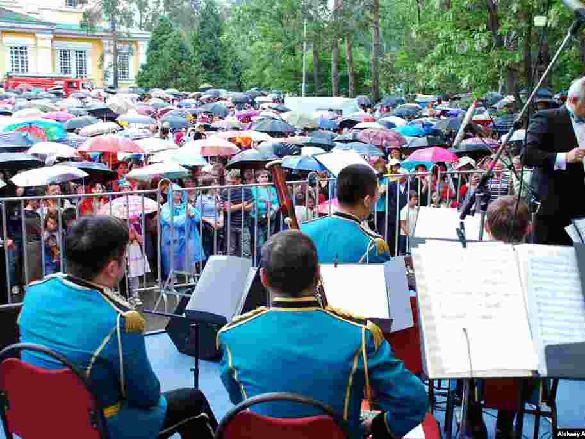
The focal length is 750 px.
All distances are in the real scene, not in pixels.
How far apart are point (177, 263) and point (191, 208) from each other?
0.62 metres

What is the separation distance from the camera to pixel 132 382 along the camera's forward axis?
3273 millimetres

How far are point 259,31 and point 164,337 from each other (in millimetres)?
45327

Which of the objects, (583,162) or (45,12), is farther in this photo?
(45,12)

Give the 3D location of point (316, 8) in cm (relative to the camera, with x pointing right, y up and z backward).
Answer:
(151, 1315, -4692)

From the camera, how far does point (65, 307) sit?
10.8 ft

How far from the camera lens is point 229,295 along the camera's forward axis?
14.8 ft

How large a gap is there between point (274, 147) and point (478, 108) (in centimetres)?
864

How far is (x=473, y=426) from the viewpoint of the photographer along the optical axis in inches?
177

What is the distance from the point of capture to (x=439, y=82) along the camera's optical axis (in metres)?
19.9

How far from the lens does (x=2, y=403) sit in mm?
3402

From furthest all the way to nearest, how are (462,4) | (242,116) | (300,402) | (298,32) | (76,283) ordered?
(298,32)
(242,116)
(462,4)
(76,283)
(300,402)

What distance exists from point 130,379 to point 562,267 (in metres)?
1.90

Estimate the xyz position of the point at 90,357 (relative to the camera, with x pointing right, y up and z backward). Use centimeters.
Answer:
(-85, -58, -320)

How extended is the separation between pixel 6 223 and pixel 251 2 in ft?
152

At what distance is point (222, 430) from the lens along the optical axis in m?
2.82

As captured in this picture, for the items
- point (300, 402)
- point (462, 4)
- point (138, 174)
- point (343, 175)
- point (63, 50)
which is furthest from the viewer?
point (63, 50)

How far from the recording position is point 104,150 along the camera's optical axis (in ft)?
43.5

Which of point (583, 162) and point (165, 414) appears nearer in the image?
point (165, 414)

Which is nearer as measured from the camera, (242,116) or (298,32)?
(242,116)

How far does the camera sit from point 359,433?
10.3 feet

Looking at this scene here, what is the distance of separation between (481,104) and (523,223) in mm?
2084

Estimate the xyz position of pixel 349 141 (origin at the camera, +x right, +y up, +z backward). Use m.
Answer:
(1.22, 1.67, -16.08)
